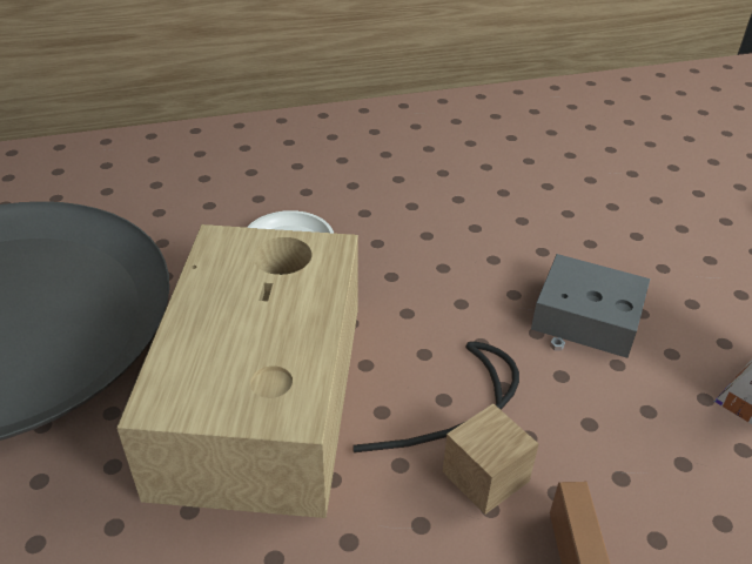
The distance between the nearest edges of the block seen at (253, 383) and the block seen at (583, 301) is 14 centimeters.
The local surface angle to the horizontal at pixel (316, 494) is 90°.
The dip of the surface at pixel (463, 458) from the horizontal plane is 89°.
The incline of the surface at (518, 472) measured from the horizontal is 90°.
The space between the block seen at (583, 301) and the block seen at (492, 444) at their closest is 12 centimeters.
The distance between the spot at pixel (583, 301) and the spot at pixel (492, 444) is 17 centimeters.
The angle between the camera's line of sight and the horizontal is 42°.
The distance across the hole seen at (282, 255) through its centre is 4 centimeters.
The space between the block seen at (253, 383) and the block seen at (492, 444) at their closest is 7 centimeters.
